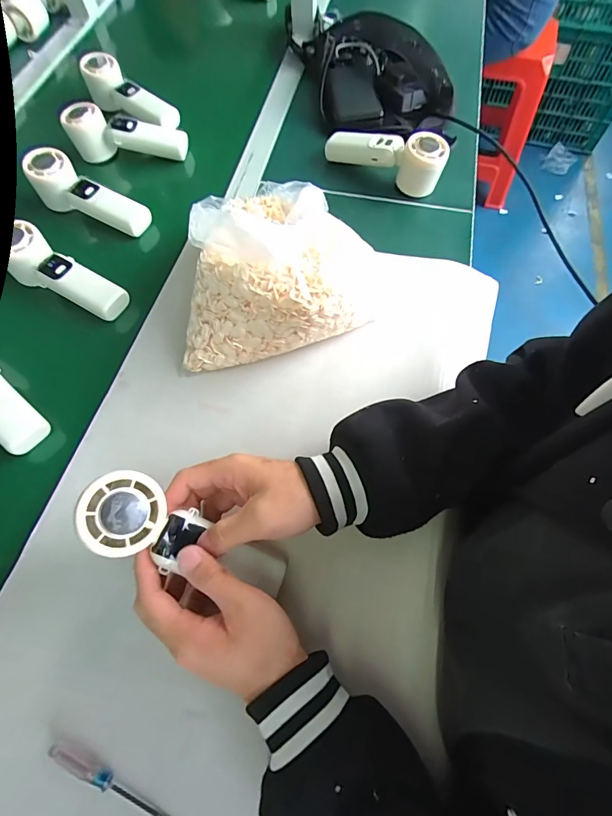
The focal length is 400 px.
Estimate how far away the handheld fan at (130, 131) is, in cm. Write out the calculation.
Edge pixels: (60, 121), (185, 159)
Actual size ~ 19.2 cm
Size in the image = sqrt((185 - 60)**2 + (159 - 121)**2) = 131 px
Depth = focal length * actual size / size in the image = 400 * 19.2 / 131 = 58.6 cm
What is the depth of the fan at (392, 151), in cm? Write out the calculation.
Edge pixels: (333, 133), (439, 179)
Actual size ~ 15.9 cm
Size in the image = sqrt((439 - 333)**2 + (179 - 133)**2) = 116 px
Depth = focal length * actual size / size in the image = 400 * 15.9 / 116 = 54.8 cm
